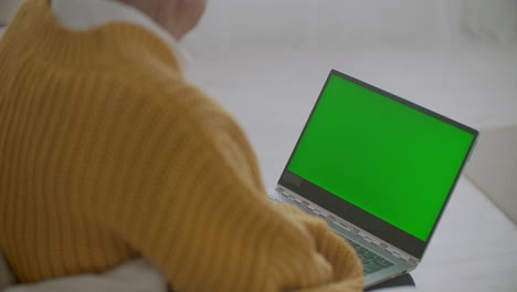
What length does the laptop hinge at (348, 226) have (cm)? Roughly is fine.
27 cm

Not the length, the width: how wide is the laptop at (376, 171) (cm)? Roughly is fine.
36 cm

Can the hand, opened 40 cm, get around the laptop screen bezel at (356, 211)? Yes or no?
Yes

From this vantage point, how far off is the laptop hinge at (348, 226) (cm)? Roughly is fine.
165 cm

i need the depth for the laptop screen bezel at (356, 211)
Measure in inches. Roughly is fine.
65 in

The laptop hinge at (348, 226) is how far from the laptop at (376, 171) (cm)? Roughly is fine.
11 cm

